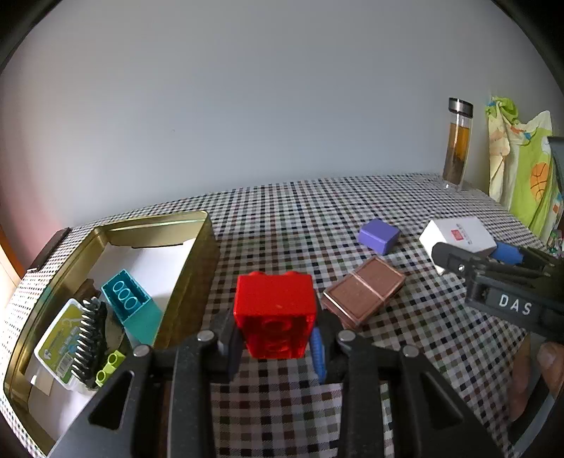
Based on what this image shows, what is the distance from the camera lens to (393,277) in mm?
170

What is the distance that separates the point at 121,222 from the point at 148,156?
0.604ft

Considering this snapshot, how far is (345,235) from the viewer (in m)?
0.254

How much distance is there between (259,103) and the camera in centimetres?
32.2

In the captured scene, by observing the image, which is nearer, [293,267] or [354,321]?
[354,321]

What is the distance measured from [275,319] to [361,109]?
421 mm

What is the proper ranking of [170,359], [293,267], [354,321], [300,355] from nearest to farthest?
[170,359] < [300,355] < [354,321] < [293,267]

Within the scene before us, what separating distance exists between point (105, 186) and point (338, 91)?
1.699ft

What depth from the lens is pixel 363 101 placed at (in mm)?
330

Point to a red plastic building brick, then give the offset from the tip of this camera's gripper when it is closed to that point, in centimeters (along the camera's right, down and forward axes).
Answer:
(275,314), offset (0.0, -0.8, -5.4)

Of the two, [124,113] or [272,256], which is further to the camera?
[124,113]

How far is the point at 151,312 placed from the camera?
0.133 metres

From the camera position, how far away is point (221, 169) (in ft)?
1.265

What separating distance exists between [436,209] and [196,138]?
44.6 cm

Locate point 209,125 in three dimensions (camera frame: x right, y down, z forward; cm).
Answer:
(-11.7, -20.4, 33.4)

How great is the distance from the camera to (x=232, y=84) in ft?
0.971

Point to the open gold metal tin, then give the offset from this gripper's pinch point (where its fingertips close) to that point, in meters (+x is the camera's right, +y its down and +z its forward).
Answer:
(208, 247), offset (-0.065, -0.028, 0.074)

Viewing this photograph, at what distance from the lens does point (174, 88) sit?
0.922ft

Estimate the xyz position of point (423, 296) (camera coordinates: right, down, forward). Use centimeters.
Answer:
(14.1, 5.4, 16.5)
